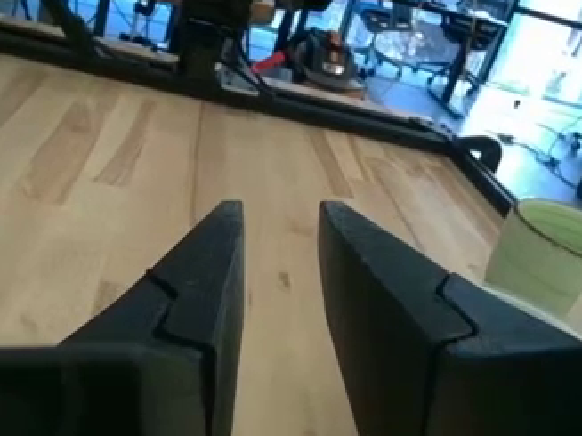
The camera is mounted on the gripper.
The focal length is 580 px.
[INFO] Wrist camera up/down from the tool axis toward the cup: Down.
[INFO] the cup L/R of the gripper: Right.
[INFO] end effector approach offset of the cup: 0.198m.
